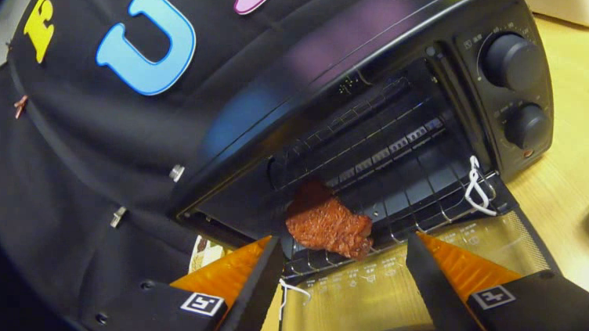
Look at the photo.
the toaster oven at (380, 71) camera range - 109 mm
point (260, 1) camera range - 505 mm
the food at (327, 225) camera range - 199 mm
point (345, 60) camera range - 121 mm
